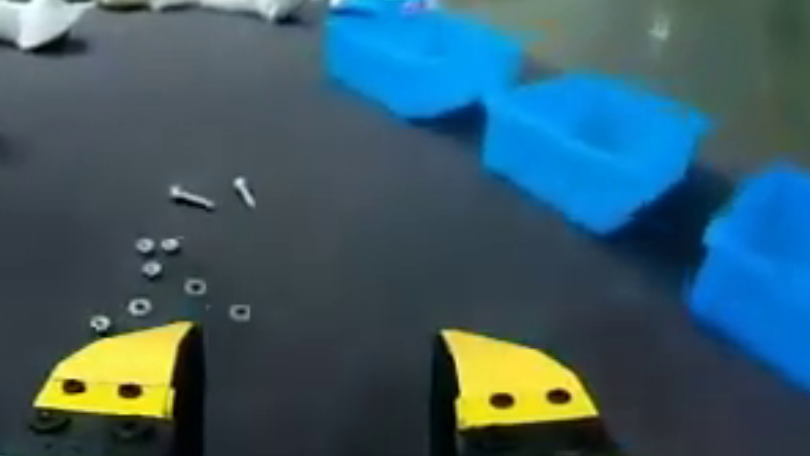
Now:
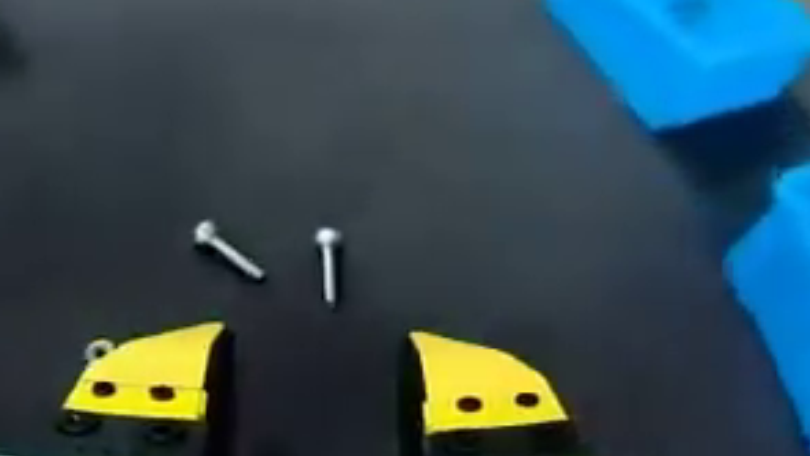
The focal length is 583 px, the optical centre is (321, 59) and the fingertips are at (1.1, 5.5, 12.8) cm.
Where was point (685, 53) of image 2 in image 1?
[433, 72]
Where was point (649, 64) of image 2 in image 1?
[398, 80]
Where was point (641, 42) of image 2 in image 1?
[398, 74]
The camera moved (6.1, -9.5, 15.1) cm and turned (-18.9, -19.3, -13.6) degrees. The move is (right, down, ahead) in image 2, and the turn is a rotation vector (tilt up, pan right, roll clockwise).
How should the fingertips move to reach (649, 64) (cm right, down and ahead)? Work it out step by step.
In image 1: (398, 80)
Lens distortion: large, but it mostly cancels out here
With the camera's turn undone = (398, 80) rotated by (18.9, 19.3, 13.6) degrees = (640, -79)
Parallax in y = -79 - 64 = -143 px
Pixels from centre = -79 - 59 = -138 px
Depth = (focal length * move down - pixels from centre * move ahead) / parallax = (583 * (-9.5) - (-138) * 15.1) / (-143) = (-5538.5 - (-2083.8)) / (-143) = -3454.7 / (-143) = 24.2 cm
Right of the camera ≈ 15.3 cm
Down from the camera ≈ 0.2 cm
Offset = (right, down, depth) - fingertips = (15.3, 0.2, 24.2) - (1.1, 5.5, 12.8) = (14.2, -5.3, 11.4) cm
Between the fingers? no
